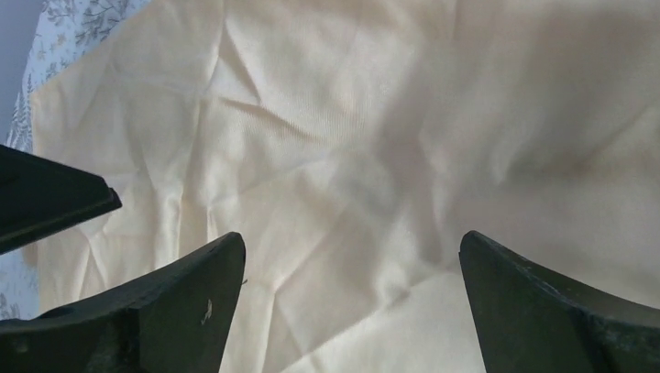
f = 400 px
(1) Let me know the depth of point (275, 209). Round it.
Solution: 23cm.
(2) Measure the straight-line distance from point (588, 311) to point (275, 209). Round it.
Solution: 18cm.
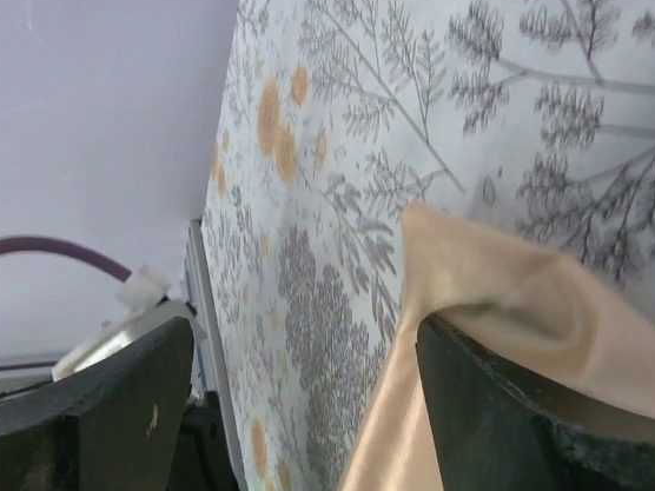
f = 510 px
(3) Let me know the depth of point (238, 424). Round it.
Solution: 40cm.
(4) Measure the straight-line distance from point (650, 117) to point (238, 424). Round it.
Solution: 37cm.
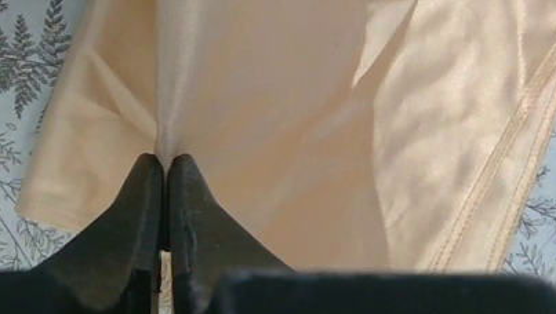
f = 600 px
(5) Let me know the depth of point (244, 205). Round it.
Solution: 27cm.
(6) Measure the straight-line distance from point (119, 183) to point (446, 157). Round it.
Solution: 16cm.
